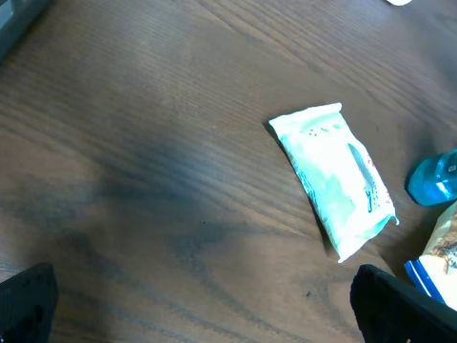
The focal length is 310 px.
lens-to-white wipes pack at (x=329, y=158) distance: 24 cm
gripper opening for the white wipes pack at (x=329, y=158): 6 cm
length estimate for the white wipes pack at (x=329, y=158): 12 cm
